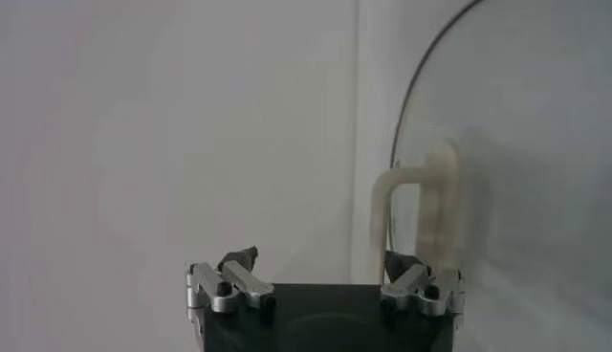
> Give me the range from the camera to the spot at pixel (220, 95). Answer in a sentence.
Along the camera's viewing axis, the spot at pixel (220, 95) is 463 mm out.
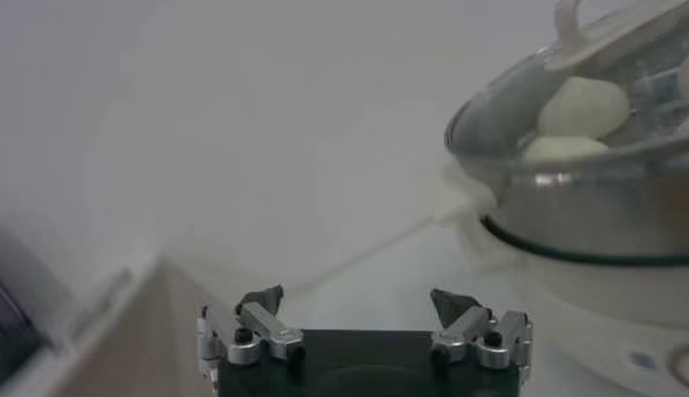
> Give me the range from the camera to the spot at pixel (135, 236). Answer in a sentence.
Along the camera's viewing axis, the spot at pixel (135, 236) is 676 mm out.
